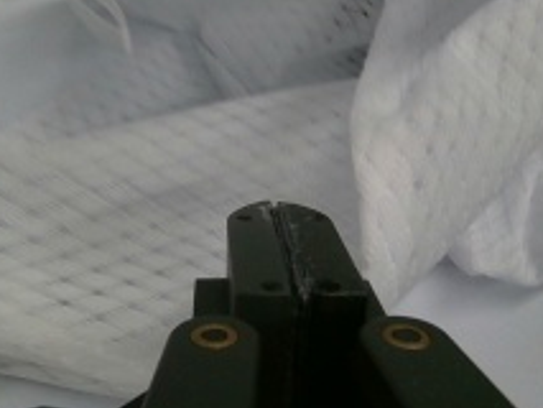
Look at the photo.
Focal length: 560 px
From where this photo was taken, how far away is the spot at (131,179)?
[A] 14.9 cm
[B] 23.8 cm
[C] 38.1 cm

A

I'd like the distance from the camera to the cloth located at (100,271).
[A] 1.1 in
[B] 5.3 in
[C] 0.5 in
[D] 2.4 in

B

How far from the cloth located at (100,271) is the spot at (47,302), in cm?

1.5 cm

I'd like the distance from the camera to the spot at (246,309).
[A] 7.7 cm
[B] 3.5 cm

A

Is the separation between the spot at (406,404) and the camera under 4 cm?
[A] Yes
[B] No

B

